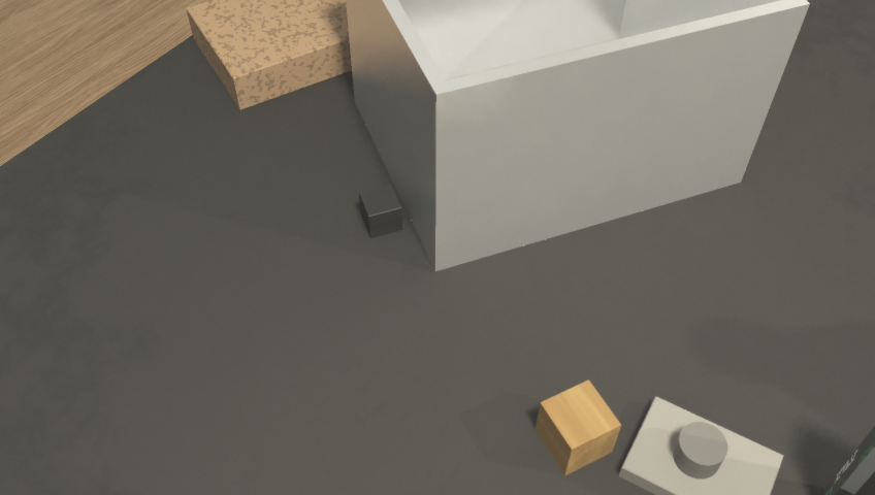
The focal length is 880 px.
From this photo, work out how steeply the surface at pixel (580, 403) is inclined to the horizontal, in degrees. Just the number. 0
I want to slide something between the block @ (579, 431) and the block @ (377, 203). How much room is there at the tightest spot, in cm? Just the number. 16
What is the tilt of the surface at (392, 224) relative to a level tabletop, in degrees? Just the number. 90
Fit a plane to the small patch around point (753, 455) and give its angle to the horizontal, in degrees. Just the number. 0
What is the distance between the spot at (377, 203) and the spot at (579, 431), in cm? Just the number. 19
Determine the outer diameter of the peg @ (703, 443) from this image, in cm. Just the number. 2
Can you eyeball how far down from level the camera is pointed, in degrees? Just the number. 50
